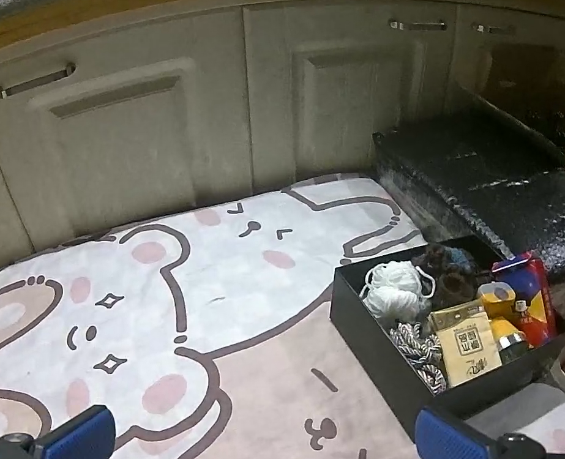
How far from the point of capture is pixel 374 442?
1.202 ft

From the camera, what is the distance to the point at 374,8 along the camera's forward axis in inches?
23.32

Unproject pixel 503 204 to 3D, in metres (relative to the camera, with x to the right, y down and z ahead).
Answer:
(0.286, -0.042, 0.546)

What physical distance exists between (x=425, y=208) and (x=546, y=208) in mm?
170

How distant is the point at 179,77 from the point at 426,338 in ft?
1.409

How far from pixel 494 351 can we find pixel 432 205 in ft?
0.842

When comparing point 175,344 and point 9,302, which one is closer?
point 175,344

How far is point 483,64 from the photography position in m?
0.717

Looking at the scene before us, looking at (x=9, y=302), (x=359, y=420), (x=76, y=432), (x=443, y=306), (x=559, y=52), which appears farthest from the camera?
(x=559, y=52)

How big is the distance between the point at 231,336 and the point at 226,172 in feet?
0.919

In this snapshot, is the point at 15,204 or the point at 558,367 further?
the point at 15,204

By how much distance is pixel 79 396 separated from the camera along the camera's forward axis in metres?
0.412

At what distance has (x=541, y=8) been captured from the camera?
66.9 cm

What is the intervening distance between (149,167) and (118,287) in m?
0.177

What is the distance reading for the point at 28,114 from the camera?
1.649 feet

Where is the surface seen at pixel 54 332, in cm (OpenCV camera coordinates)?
(-27.3, 11.6, 48.6)

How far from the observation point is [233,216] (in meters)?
0.652

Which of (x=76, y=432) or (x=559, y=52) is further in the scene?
(x=559, y=52)

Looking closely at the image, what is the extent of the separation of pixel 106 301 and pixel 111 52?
308 mm

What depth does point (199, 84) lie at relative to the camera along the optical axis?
1.894ft

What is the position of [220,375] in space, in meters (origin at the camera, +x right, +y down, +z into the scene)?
(-0.061, 0.144, 0.433)

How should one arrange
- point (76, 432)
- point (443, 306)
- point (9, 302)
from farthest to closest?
point (9, 302) → point (443, 306) → point (76, 432)

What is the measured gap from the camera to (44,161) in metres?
0.547
